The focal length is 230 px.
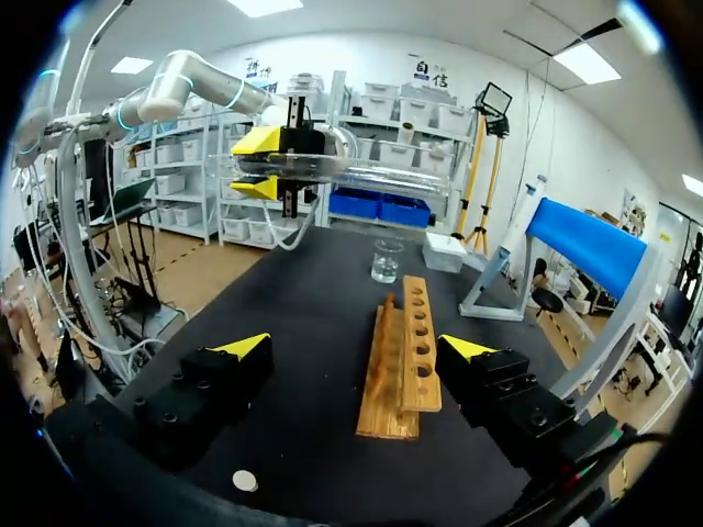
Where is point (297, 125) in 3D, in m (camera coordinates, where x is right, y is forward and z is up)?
(-0.060, 0.204, 0.135)

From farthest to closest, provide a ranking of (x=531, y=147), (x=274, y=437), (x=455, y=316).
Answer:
(x=531, y=147) → (x=455, y=316) → (x=274, y=437)

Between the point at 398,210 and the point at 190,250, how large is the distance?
2.22 m

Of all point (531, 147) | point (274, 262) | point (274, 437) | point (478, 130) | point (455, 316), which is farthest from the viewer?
point (531, 147)

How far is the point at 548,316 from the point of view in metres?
1.73

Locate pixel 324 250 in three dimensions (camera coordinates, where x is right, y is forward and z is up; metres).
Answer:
(-0.089, 0.647, 0.018)

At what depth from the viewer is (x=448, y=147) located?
151.0 centimetres

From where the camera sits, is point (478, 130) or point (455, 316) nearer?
point (455, 316)

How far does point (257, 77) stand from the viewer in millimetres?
1983

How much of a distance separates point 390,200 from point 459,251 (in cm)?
172.3

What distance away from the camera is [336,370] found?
28.6cm

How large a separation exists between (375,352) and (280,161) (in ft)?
0.88

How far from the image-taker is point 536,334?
0.37 m

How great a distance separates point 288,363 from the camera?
0.28 metres

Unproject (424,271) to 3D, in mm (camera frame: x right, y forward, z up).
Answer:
(182, 599, -38)

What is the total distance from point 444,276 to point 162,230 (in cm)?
370.2

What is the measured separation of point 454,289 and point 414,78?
2.35m

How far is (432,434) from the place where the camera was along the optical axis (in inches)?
7.85

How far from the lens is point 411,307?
11.47 inches

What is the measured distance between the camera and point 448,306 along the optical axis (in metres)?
0.46

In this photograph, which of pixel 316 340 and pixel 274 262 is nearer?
pixel 316 340

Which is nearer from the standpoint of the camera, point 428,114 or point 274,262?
point 274,262

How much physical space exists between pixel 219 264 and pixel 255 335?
6.596 feet
